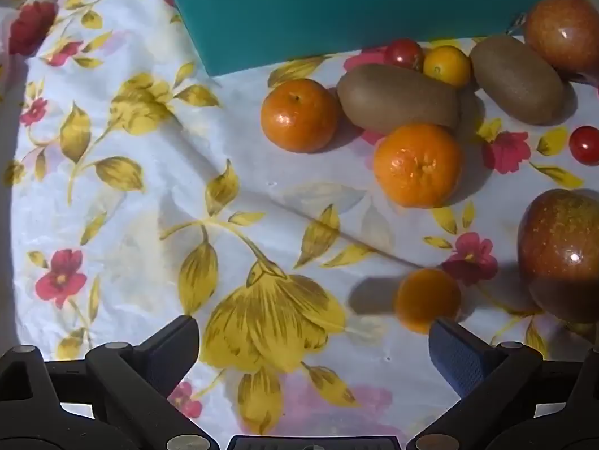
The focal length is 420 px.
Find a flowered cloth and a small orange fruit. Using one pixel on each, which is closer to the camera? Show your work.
Flowered cloth: pixel (61, 187), depth ≈ 26.7 cm
Small orange fruit: pixel (428, 295), depth ≈ 19.4 cm
Depths: 19.4 < 26.7
Closer to the camera: small orange fruit
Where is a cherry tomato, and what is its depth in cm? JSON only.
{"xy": [588, 144], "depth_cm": 21.9}
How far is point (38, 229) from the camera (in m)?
0.26
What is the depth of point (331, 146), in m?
0.25
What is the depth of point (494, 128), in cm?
24.6
